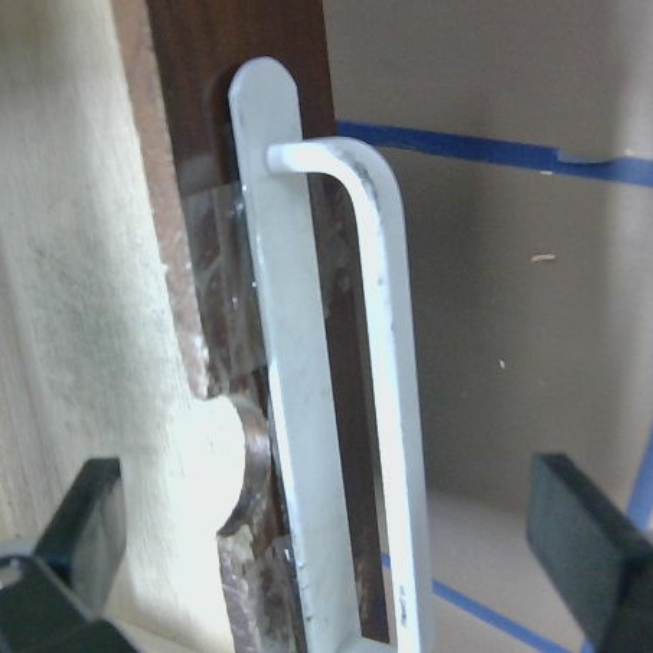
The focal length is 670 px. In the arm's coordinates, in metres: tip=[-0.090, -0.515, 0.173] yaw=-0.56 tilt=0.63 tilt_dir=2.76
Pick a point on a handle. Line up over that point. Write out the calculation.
Handle: pixel (271, 149)
Going straight down, the gripper lands at: (539, 295)
Error right in the picture: about -0.020 m
Error up in the picture: about 0.072 m
Picture right, in the arm's axes = (cos(yaw), sin(yaw)) = (cos(-0.56), sin(-0.56)) = (0.847, -0.531)
Picture up, in the arm's axes = (-sin(yaw), cos(yaw)) = (0.531, 0.847)
Move = error right * picture right + error up * picture up = -0.020 * (0.847, -0.531) + 0.072 * (0.531, 0.847) = (0.021, 0.072) m
Target = tip + move = (-0.090, -0.515) + (0.021, 0.072) = (-0.069, -0.443) m
Length of the move = sqrt(0.021^2 + 0.072^2) = 0.075 m
Lined up already (within 0.02 m)? 0.075 >= 0.02, so no
